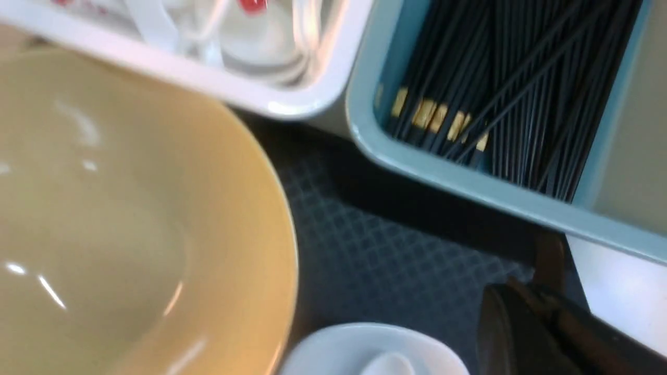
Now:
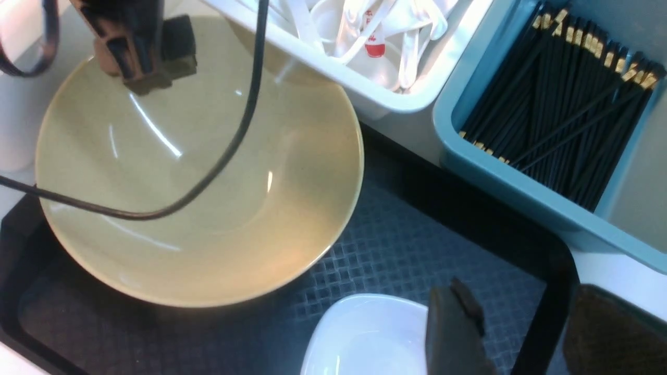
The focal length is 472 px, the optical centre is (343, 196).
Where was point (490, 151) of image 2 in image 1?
[443, 108]
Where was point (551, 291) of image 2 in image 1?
[537, 277]
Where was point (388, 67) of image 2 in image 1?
[279, 18]
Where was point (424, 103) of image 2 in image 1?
[333, 94]
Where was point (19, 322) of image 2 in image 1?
out of view
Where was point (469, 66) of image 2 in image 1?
[389, 15]
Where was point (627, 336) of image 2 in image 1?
on the gripper
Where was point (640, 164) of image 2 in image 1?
[643, 83]
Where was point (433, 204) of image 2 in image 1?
[378, 197]
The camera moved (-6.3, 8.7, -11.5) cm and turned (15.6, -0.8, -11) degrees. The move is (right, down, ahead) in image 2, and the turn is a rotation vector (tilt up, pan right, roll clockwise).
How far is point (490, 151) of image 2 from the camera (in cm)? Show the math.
In image 1: (443, 108)
Lens distortion: small
Corrected for the turn = (443, 108) rotated by (-15.6, 0.8, 11) degrees = (452, 258)
Parallax in y = 258 - 151 = 107 px
Pixels from centre = 258 - 196 = 62 px
Depth = (focal length · move down - pixels from centre · move ahead) / parallax = (472 · 8.7 - 62 · (-11.5)) / 107 = (4106.4 - (-713)) / 107 = 4819.4 / 107 = 45.0 cm
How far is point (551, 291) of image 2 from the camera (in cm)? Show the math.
In image 1: (537, 277)
Lens distortion: small
Corrected for the turn = (537, 277) rotated by (-15.6, 0.8, 11) degrees = (531, 462)
Parallax in y = 462 - 291 = 171 px
Pixels from centre = 462 - 196 = 266 px
Depth = (focal length · move down - pixels from centre · move ahead) / parallax = (472 · 8.7 - 266 · (-11.5)) / 171 = (4106.4 - (-3059)) / 171 = 7165.4 / 171 = 41.9 cm
